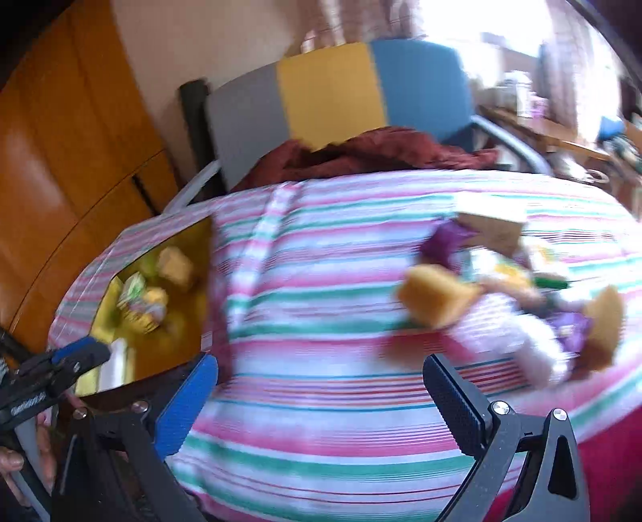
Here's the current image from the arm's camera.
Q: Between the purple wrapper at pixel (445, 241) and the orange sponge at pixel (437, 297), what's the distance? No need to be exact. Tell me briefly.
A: Around 4 inches.
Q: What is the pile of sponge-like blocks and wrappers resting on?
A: It is resting on the striped cloth that covers the table.
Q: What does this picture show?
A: Grippers reach toward a table with a striped cloth that holds a pile of small items and a shiny gold-coloured tray or box.
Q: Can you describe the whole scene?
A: A table covered with a striped cloth holds a pile of sponge-like blocks and crinkled wrappers on the right, and a gold-coloured tray or box with a few items in it on the left. Behind the table is a chair with grey, yellow and blue sections, and a dark red cloth lies in front of its back. Black gripper jaws are visible along the bottom of the picture.
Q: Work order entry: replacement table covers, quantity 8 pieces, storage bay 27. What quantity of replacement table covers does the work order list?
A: 8 pieces
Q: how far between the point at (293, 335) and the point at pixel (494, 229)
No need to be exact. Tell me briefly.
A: 11 inches or so.
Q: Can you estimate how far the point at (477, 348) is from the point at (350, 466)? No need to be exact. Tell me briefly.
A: It comes to 6 inches.
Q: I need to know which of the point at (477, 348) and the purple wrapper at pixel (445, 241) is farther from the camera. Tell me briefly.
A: The purple wrapper at pixel (445, 241) is deeper.
